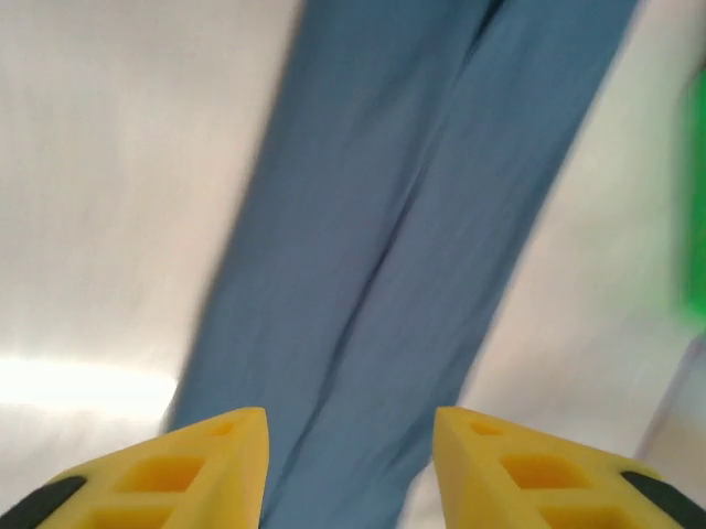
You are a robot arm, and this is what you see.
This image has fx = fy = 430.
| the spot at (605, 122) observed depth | 33.1 centimeters |
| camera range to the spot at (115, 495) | 5.9 centimeters |
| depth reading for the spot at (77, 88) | 16.1 centimeters |
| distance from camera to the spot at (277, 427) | 25.7 centimeters |
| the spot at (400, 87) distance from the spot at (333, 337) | 14.6 centimeters |
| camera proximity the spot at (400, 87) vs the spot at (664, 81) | The spot at (400, 87) |
